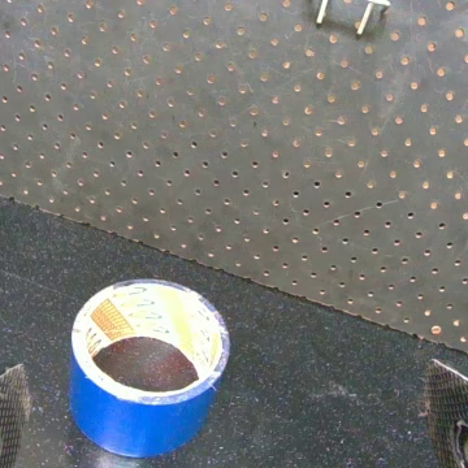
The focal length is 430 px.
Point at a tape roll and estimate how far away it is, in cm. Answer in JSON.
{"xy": [148, 329], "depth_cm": 29.6}
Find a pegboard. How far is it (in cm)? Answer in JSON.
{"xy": [394, 168], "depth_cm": 31.9}
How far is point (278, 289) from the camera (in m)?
0.380
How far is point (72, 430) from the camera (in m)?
0.235
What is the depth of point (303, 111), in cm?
31.5
